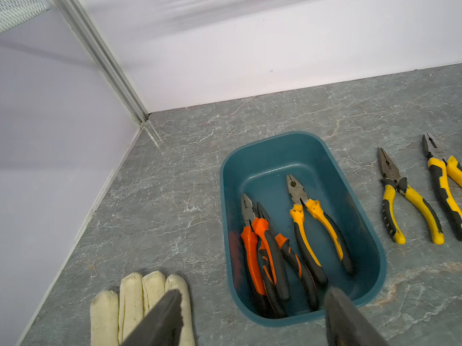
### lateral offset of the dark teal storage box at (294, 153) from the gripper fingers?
Relative to the jaws, the side-to-side position of the dark teal storage box is 8.0 cm right.

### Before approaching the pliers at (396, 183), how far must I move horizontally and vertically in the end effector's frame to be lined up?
To line the gripper up with the pliers at (396, 183) in its own frame, it should move 21.9 cm right and 7.1 cm down.

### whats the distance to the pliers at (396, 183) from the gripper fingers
Measured from the fingertips, the pliers at (396, 183) are 32.3 cm away.

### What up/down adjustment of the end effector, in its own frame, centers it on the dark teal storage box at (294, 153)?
The TCP, moving up or down in gripper coordinates to center on the dark teal storage box at (294, 153), needs to go 5.2 cm down.

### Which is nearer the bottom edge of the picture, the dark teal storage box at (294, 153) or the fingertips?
The fingertips are nearer the bottom of the picture than the dark teal storage box at (294, 153).

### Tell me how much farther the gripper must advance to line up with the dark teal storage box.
Projected onto the approach axis, the distance from the fingertips to the dark teal storage box comes to 29.5 cm.

